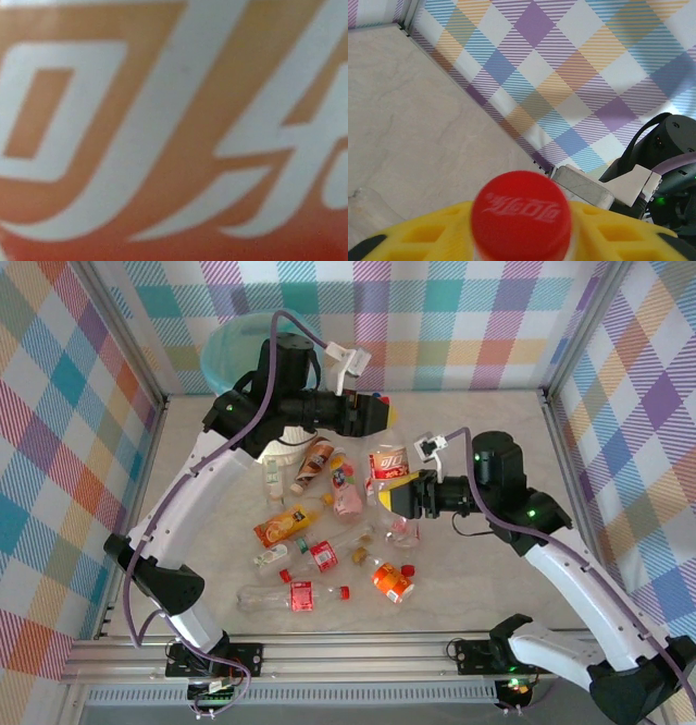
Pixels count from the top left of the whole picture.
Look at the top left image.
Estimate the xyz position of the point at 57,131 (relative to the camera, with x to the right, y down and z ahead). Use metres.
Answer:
(-0.014, 0.000, 0.051)

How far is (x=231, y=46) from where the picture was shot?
5.1 centimetres

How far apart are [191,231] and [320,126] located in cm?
2.2

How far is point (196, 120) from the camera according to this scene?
0.052 meters

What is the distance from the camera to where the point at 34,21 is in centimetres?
4.8

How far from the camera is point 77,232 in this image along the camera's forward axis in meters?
0.054

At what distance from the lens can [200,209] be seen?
0.177 ft

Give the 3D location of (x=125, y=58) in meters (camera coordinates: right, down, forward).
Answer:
(-0.006, -0.008, 0.049)

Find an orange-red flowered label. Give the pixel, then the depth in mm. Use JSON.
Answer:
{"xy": [160, 142], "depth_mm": 52}

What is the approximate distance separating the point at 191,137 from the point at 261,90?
0.035 feet

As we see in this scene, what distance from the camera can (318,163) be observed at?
0.191 feet

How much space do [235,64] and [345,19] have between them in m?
0.016

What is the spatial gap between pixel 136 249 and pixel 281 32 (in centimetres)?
3.3

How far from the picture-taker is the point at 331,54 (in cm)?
5.5

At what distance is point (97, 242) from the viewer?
0.178ft
